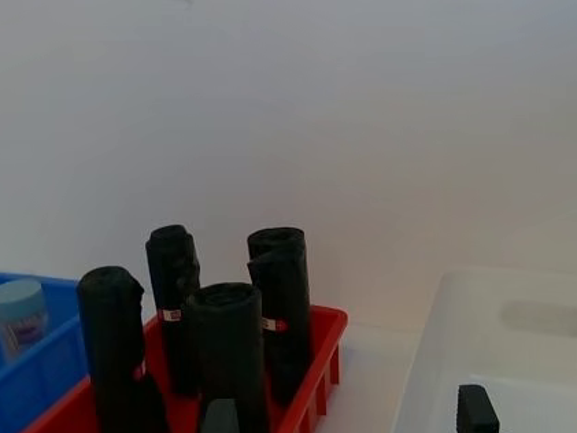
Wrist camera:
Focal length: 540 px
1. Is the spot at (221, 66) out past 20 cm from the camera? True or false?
True.
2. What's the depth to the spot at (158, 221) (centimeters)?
67.6 cm.
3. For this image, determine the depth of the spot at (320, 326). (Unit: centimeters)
50.7 cm.
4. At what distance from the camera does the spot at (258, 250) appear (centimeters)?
44.0 cm.
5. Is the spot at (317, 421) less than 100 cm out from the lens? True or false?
True.
